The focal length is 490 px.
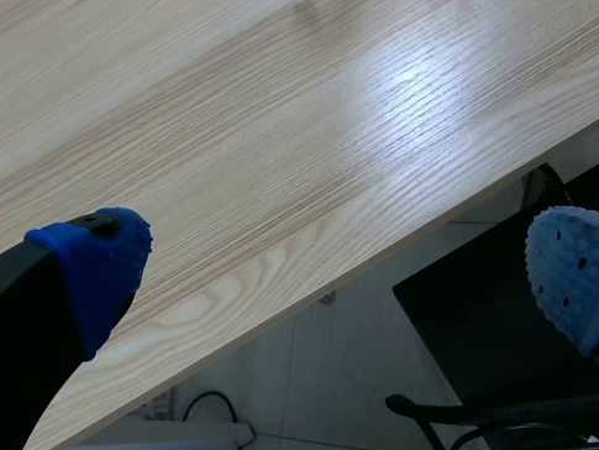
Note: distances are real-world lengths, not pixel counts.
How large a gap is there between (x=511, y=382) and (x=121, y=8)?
0.470 metres

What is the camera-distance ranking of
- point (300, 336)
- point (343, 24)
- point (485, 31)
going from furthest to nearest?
point (300, 336)
point (343, 24)
point (485, 31)

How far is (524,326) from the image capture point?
1.471 ft

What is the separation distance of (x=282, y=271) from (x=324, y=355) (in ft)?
2.391

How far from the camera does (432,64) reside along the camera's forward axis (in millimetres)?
302

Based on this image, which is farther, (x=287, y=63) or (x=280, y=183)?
(x=287, y=63)

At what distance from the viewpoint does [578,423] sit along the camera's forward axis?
38.9cm

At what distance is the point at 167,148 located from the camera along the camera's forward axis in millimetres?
332

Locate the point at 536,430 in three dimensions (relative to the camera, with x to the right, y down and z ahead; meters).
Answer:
(0.197, 0.171, 0.405)

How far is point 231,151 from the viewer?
0.318m

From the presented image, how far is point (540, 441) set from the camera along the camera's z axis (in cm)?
40.3

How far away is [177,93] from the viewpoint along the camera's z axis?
34.9 centimetres

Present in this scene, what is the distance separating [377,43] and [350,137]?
0.073 m

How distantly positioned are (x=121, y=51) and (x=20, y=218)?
0.491 feet

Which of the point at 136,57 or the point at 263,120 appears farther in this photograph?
the point at 136,57

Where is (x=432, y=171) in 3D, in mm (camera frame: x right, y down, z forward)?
(76, -31, 277)

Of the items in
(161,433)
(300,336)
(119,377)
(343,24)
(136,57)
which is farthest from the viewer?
(300,336)

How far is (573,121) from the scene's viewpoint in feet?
0.873

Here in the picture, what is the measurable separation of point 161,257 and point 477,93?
21.7cm

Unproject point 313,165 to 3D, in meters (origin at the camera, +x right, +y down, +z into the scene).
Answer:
(0.008, -0.037, 0.298)

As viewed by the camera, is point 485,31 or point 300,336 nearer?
point 485,31

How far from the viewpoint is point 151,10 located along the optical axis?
1.278 feet

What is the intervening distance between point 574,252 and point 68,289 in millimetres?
95
